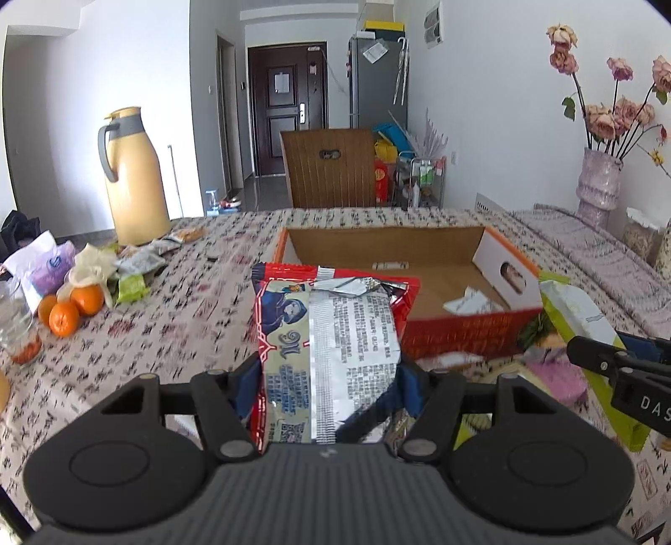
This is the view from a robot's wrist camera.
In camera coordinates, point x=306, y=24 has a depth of 135.0 inches.
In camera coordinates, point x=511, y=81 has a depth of 41.0 inches.
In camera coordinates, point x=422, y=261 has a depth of 19.3 inches.
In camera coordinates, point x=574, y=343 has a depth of 5.8 inches.
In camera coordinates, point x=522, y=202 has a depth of 45.5 inches.
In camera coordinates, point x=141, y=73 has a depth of 77.7 inches.
